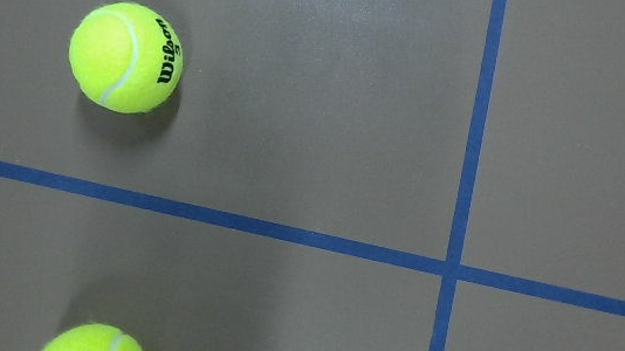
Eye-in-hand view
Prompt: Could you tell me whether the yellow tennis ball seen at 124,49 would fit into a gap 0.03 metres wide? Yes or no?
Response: no

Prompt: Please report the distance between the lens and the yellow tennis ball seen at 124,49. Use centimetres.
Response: 31.5 centimetres

